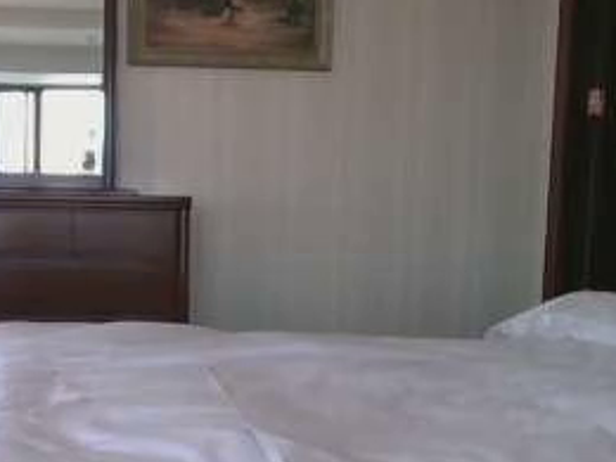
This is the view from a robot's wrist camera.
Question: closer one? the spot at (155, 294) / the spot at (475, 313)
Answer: The spot at (155, 294)

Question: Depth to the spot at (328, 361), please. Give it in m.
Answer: ~1.36 m

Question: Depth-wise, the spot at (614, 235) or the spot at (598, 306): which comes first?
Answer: The spot at (598, 306)

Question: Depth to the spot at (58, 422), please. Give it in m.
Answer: ~1.00 m

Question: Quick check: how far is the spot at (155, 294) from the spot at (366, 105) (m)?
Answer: ~1.23 m

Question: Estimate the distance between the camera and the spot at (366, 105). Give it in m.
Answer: ~3.84 m

